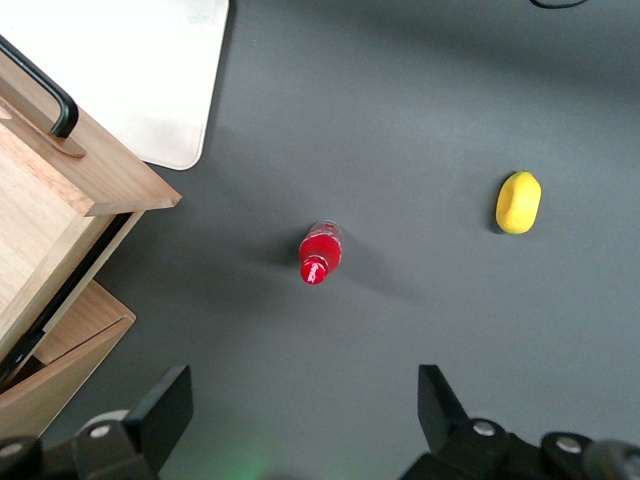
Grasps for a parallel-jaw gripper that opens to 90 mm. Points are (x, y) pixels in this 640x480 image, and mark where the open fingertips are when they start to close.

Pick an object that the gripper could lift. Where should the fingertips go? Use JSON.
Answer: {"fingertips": [[484, 214], [546, 195]]}

